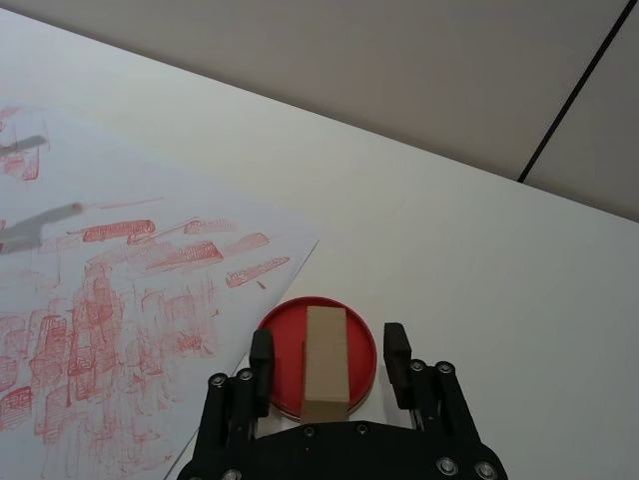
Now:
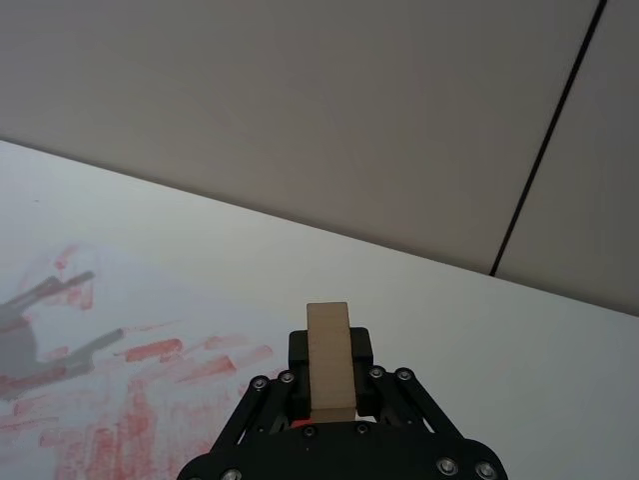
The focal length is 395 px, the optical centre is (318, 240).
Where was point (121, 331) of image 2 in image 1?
[76, 206]
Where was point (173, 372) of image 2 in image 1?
[144, 256]
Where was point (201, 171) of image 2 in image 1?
[180, 35]
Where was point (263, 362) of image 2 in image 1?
[256, 250]
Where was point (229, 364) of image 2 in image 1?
[214, 251]
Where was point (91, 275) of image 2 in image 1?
[40, 141]
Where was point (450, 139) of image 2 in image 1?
out of view
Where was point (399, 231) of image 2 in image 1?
[419, 121]
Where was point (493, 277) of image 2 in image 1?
[524, 184]
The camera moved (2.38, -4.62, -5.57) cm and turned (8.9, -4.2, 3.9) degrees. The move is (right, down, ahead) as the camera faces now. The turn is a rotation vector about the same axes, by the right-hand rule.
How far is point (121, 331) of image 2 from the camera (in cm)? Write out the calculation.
Same point in image 1: (76, 206)
Lens distortion: small
Corrected for the turn = (76, 206) rotated by (-8.9, 4.2, -3.9) degrees = (114, 283)
Shift in y = 283 - 331 = -48 px
Pixels from centre = 283 - 240 = 43 px
Depth = (focal length * move down - pixels from centre * move ahead) / shift = (395 * (-4.62) - 43 * (-5.57)) / (-48) = (-1824.9 - (-239.51)) / (-48) = -1585.39 / (-48) = 33.0 cm
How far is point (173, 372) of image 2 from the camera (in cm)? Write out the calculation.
Same point in image 1: (144, 256)
Lens distortion: small
Corrected for the turn = (144, 256) rotated by (-8.9, 4.2, -3.9) degrees = (178, 328)
Shift in y = 328 - 372 = -44 px
Pixels from centre = 328 - 240 = 88 px
Depth = (focal length * move down - pixels from centre * move ahead) / shift = (395 * (-4.62) - 88 * (-5.57)) / (-44) = (-1824.9 - (-490.16)) / (-44) = -1334.74 / (-44) = 30.3 cm
